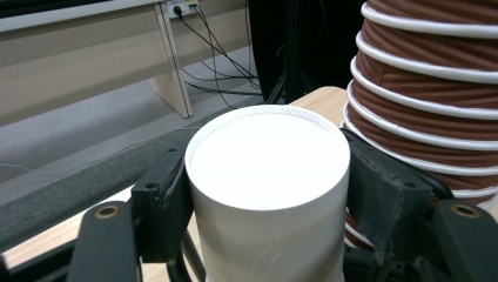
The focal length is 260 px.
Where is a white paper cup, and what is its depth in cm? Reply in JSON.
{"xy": [267, 155], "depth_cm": 8.8}
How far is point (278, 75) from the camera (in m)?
1.428
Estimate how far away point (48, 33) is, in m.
1.004
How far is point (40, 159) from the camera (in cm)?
138.2
